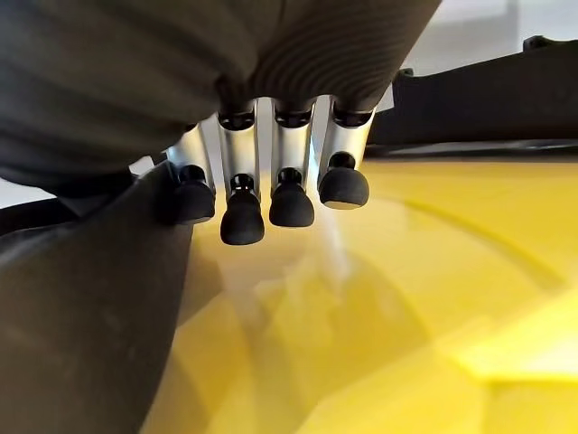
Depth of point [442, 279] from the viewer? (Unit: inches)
4.9
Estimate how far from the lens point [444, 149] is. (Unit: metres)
0.175
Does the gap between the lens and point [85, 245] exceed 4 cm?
Yes.
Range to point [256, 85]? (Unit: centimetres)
7.5
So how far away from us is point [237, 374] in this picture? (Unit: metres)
0.128
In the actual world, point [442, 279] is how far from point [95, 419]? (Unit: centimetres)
13.1
